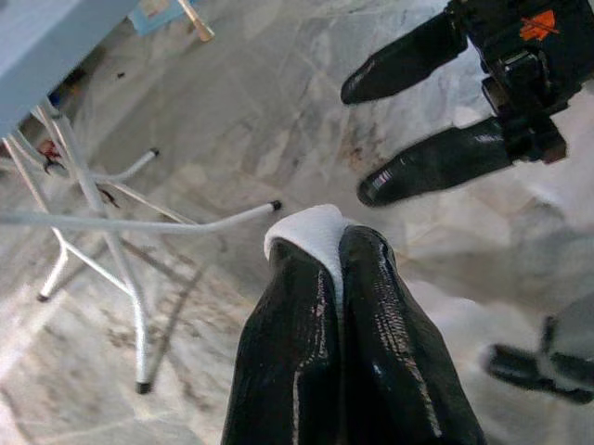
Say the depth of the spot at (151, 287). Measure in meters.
1.046 meters or so.
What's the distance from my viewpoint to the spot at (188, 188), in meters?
About 1.181 meters from the camera.
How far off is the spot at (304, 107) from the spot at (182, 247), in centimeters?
I get 59.0 centimeters.
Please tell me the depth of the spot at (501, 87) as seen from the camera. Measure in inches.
The camera is 5.6 inches from the spot at (501, 87).
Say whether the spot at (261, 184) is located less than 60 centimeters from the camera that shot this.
no
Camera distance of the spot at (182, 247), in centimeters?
Around 107.9 centimeters.
